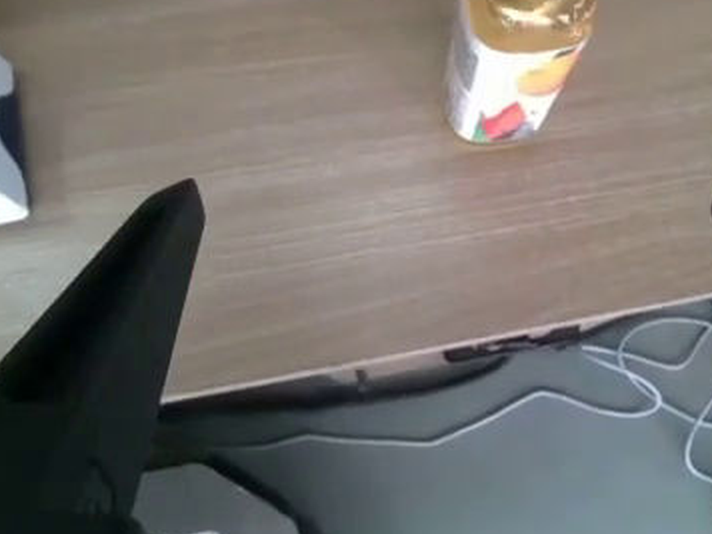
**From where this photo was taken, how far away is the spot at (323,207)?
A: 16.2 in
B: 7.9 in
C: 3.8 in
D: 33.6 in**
A

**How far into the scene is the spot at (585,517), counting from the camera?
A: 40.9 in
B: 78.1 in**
A

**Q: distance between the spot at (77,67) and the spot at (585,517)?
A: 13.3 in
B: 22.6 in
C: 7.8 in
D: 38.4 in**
D

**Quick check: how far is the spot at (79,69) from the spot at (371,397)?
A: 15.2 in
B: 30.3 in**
B

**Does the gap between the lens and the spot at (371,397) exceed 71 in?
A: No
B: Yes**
A

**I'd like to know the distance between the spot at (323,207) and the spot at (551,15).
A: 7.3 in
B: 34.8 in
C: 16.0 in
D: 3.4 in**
A

